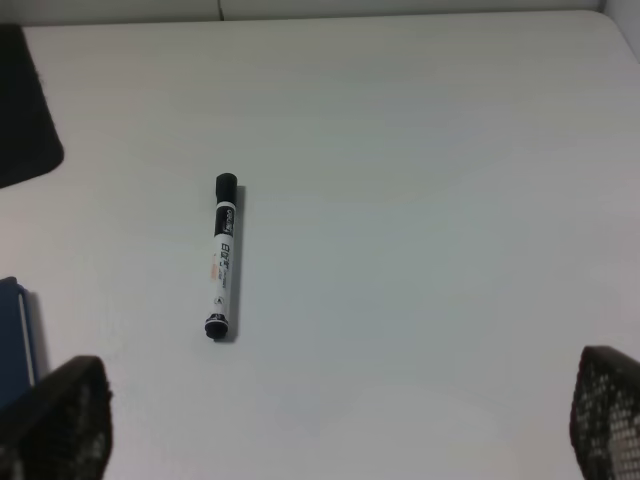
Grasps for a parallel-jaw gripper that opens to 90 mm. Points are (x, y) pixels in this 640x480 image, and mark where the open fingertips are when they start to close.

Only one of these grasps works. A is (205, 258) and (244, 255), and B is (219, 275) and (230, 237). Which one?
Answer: A

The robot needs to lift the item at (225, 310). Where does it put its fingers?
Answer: [[200, 256], [249, 254]]

